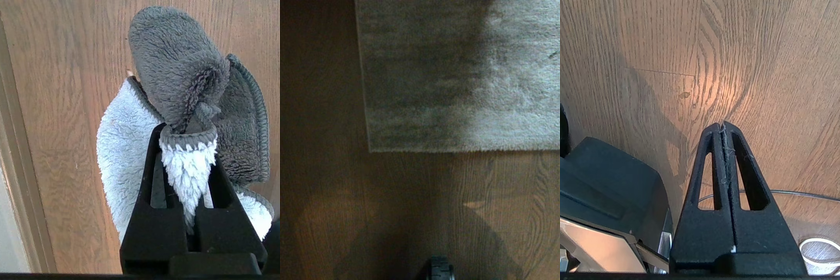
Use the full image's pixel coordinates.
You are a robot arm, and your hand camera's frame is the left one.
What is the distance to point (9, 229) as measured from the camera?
18.93 inches

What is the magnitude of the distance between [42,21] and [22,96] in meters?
0.135

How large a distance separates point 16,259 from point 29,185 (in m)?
0.145

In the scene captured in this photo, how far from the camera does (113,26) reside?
41.7cm

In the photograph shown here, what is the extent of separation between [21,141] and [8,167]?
2.10 inches

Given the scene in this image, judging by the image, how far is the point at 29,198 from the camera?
517mm

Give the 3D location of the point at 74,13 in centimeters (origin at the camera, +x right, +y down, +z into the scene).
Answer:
(-10.4, -20.0, 41.2)

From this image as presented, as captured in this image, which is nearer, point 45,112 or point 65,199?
point 45,112

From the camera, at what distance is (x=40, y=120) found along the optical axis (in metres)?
0.487

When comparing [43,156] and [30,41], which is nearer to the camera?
[30,41]

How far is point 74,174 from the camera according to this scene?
53.3 cm

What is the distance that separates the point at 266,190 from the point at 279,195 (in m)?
0.034

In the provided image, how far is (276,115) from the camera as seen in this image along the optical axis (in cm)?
45.9

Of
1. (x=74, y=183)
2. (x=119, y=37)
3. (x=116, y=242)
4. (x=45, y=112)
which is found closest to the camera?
(x=119, y=37)

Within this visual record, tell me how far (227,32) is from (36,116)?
368 millimetres

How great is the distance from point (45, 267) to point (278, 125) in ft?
1.957

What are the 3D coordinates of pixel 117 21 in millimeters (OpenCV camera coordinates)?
(-36, -191, 413)

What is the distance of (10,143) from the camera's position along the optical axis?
447mm

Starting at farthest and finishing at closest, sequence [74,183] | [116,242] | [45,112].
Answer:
[116,242]
[74,183]
[45,112]

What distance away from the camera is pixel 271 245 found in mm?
419

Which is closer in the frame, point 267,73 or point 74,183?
point 267,73

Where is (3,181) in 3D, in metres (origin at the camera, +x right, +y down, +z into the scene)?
(-0.238, 0.072, 0.459)

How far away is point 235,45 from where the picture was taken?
417 millimetres
